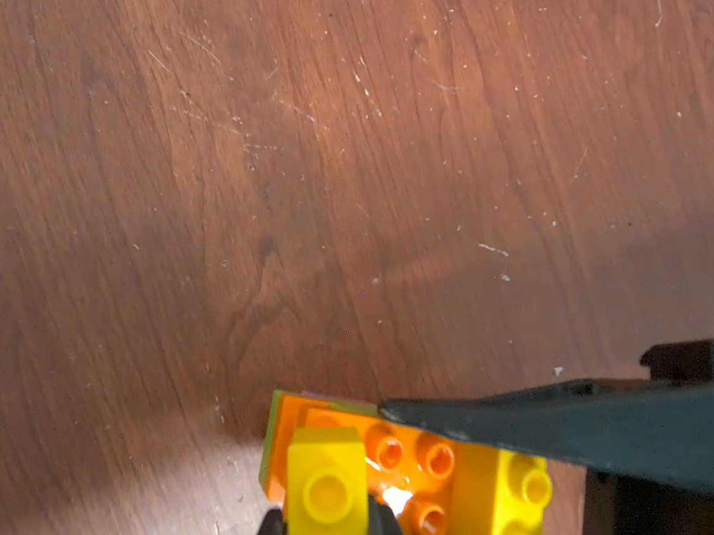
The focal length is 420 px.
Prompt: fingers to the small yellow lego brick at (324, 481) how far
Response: 0.9 in

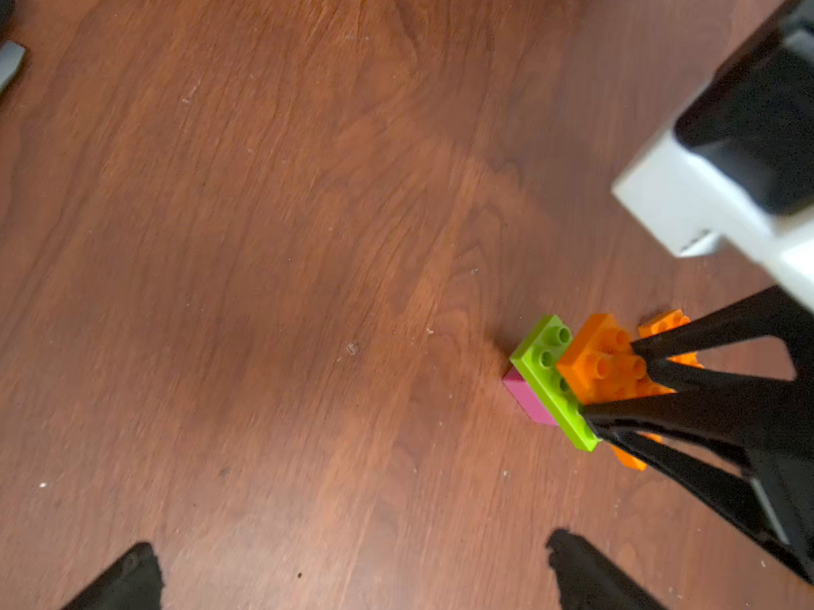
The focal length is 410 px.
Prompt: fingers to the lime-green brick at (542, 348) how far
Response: 5.9 in

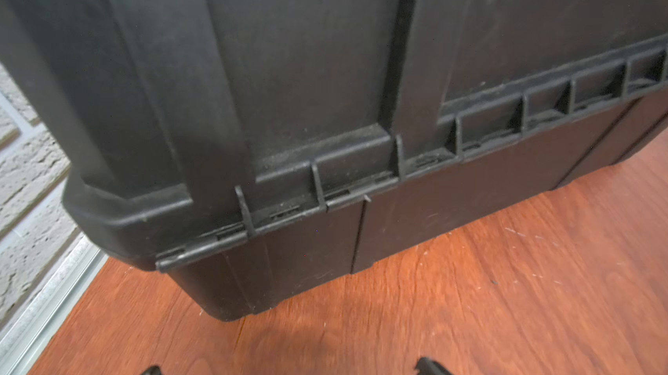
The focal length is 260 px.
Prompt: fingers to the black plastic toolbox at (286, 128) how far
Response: 3.1 in

